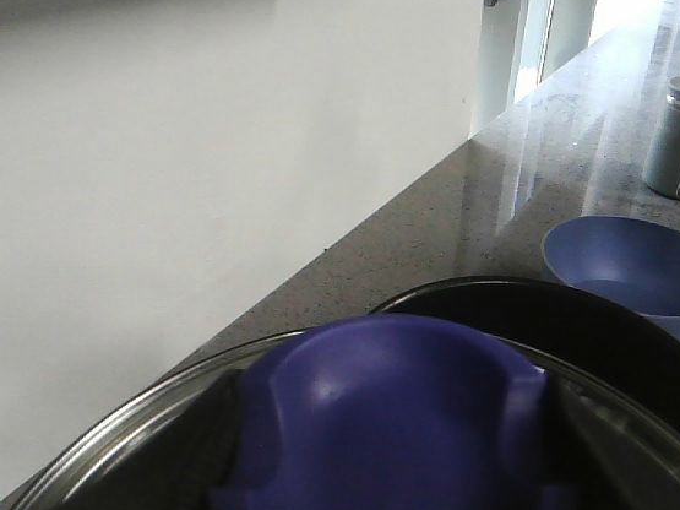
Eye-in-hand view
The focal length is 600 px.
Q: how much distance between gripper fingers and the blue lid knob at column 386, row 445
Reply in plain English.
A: The distance separating the blue lid knob at column 386, row 445 from the fingertips is 22 millimeters.
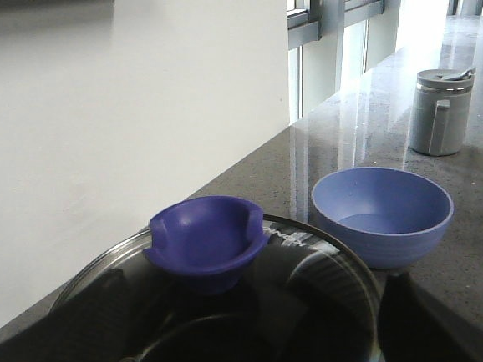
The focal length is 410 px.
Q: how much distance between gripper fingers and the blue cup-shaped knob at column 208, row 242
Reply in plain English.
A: The distance separating the blue cup-shaped knob at column 208, row 242 from the fingertips is 89 millimeters.
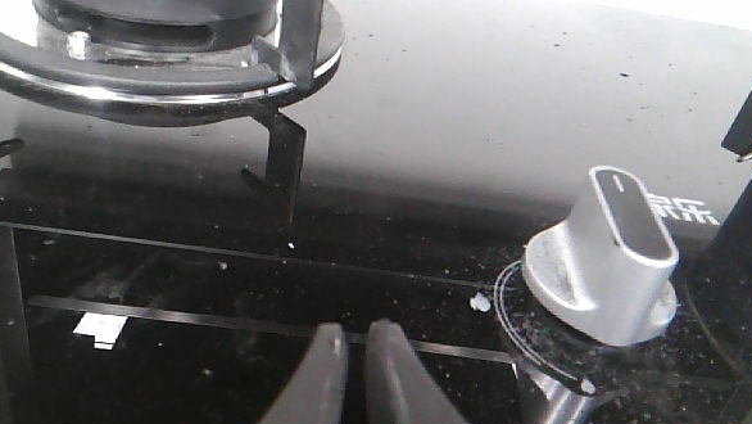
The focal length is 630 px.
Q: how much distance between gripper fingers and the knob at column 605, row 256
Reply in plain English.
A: The distance separating the knob at column 605, row 256 from the fingertips is 79 millimeters.
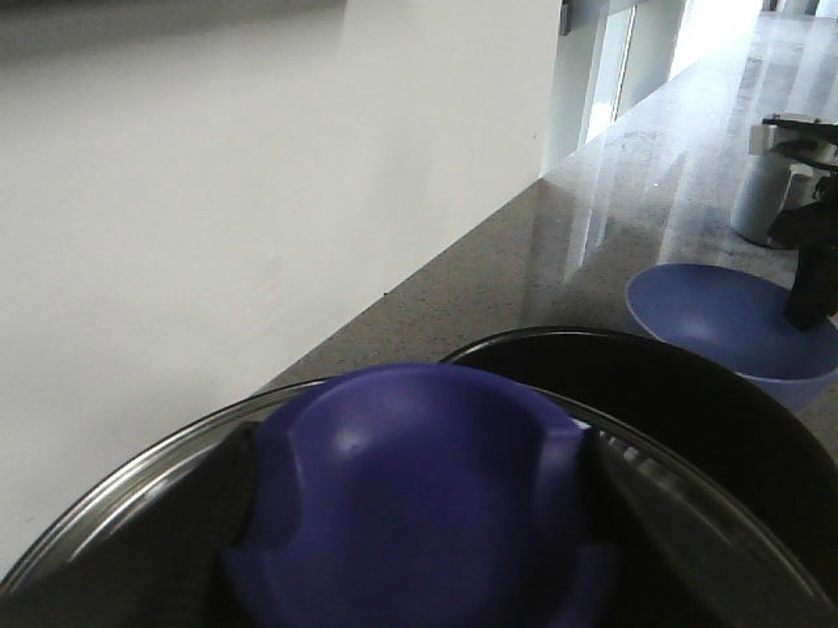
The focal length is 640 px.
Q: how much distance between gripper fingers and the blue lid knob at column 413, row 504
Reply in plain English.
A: The distance separating the blue lid knob at column 413, row 504 from the fingertips is 20 millimeters.
